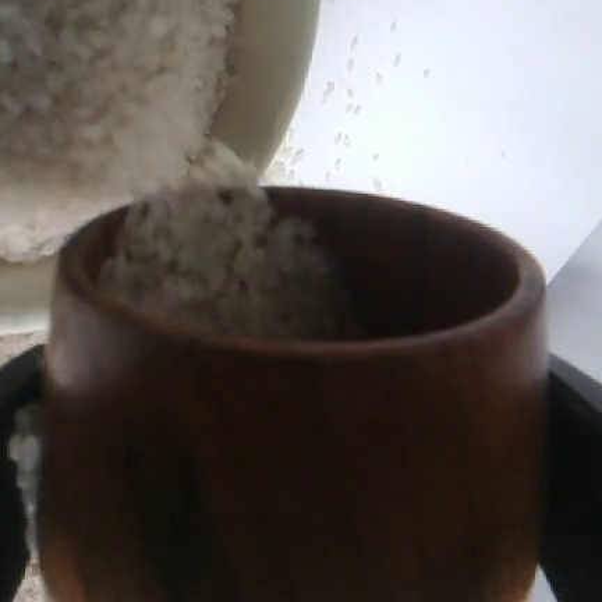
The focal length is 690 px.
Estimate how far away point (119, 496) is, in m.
0.075
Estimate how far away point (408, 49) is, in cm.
30.6
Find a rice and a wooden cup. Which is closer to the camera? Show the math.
Rice: at (98, 87), depth ≈ 15.7 cm
Wooden cup: at (227, 470), depth ≈ 7.0 cm
Depths: 7.0 < 15.7
Closer to the camera: wooden cup
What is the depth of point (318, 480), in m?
0.070
